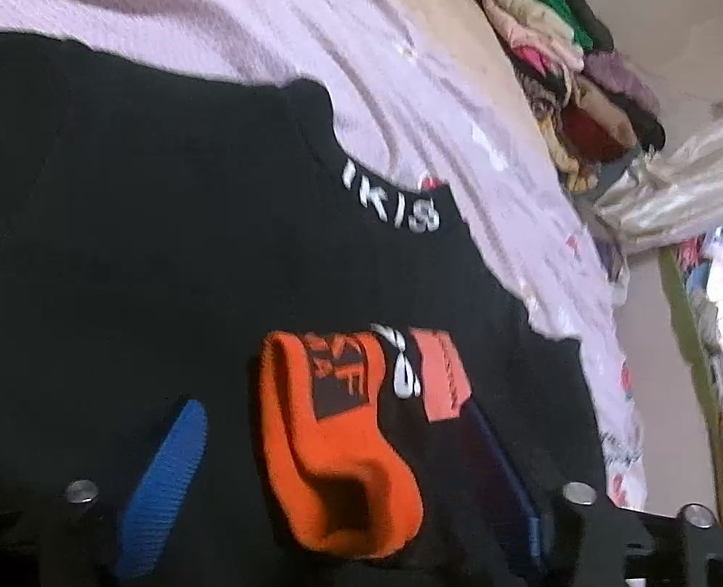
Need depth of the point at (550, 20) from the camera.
about 130.4 cm

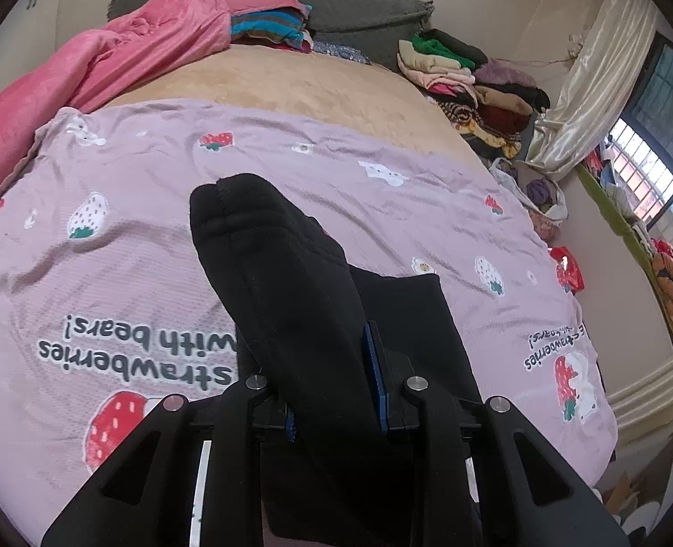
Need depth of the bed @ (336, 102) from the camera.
about 68.9 cm

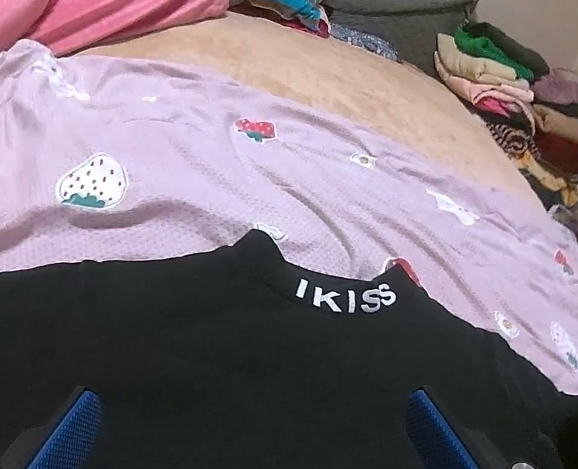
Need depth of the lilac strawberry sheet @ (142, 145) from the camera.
about 33.7 cm

